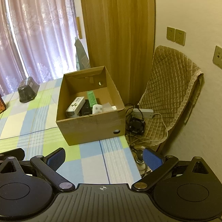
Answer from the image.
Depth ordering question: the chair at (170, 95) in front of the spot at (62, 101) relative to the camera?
No
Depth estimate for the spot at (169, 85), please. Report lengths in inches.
28.3
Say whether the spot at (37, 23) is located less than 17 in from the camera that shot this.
No
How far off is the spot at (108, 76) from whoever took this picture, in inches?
22.0
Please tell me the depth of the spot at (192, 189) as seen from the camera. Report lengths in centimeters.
4.6
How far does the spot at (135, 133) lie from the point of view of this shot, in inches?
33.8
